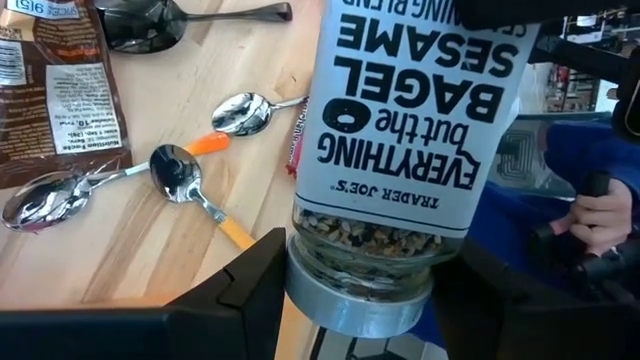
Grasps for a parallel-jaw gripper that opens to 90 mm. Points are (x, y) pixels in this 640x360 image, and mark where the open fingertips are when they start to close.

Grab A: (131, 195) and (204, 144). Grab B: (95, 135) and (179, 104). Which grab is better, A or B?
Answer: A

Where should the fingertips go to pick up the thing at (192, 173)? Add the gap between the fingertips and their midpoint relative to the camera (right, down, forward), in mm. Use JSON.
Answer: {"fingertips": [[138, 196], [205, 153]], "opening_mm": 68, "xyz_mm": [-127, -8, 277]}

